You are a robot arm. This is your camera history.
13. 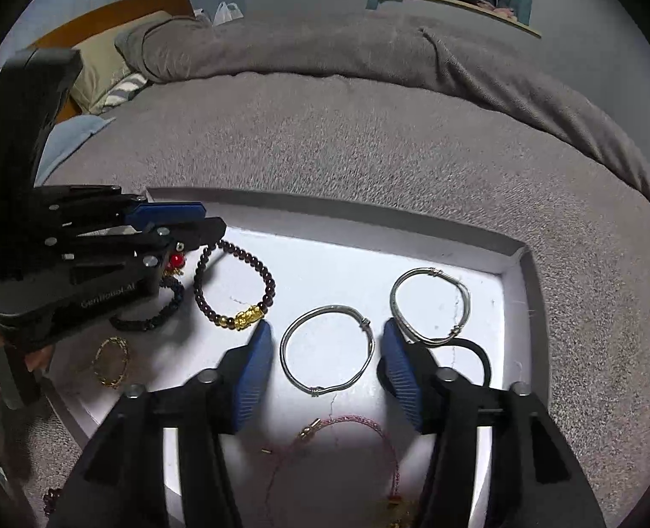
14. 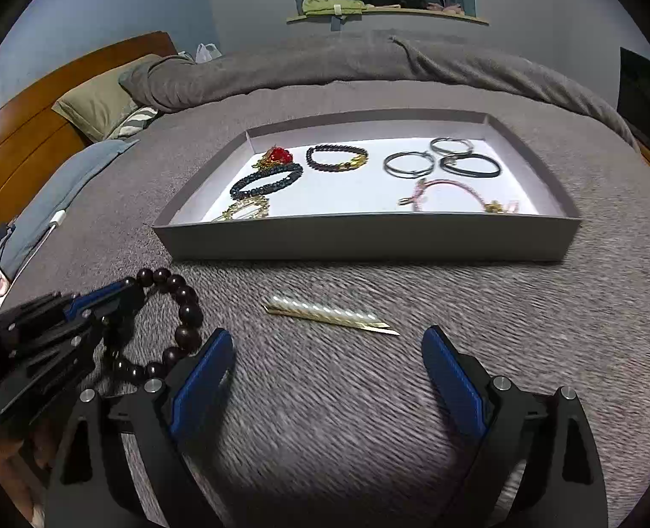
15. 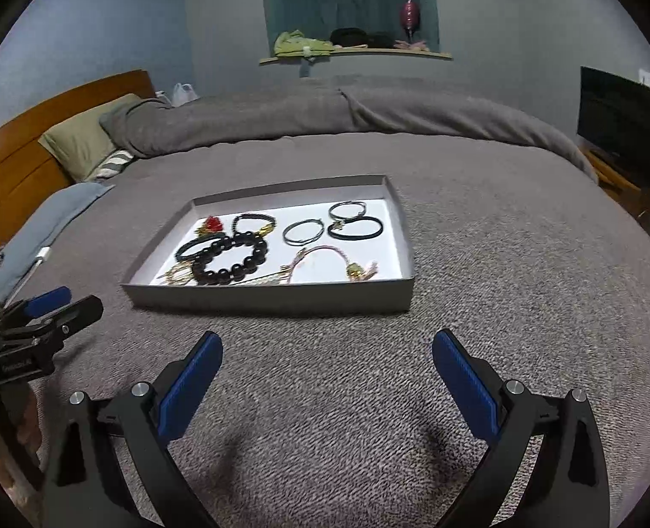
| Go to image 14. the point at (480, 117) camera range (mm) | 217 |
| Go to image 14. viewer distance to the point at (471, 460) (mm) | 67 |
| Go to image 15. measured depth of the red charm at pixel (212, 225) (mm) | 333 |
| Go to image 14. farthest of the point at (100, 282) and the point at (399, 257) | point at (100, 282) |
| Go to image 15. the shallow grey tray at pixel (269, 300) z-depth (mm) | 198 |
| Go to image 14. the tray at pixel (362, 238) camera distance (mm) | 135 |
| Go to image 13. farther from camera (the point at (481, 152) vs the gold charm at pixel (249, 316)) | point at (481, 152) |
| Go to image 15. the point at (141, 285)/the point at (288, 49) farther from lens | point at (288, 49) |
